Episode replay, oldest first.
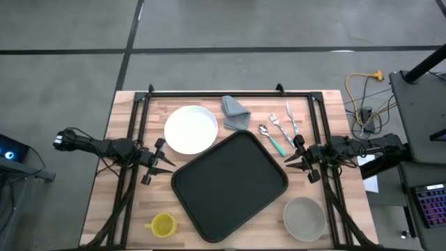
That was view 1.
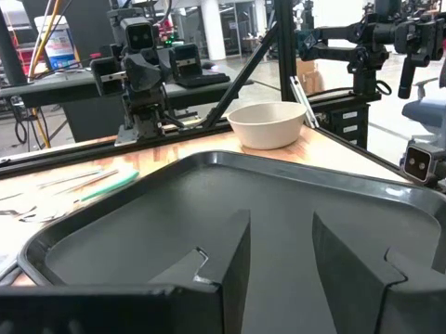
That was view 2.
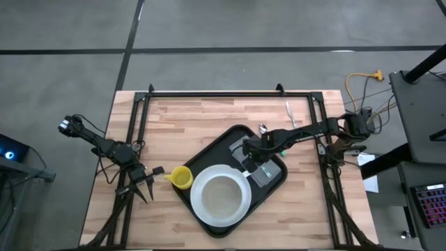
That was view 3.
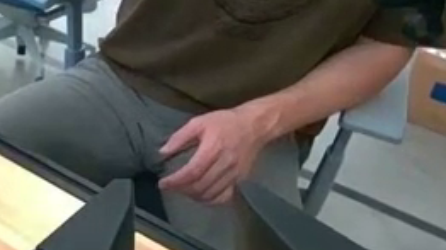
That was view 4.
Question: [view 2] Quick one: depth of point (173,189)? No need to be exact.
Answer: 512 mm.

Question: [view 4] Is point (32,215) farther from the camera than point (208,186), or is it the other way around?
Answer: Point (208,186).

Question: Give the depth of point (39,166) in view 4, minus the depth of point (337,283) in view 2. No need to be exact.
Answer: 295 mm.

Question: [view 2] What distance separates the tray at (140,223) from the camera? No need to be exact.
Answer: 433 mm.

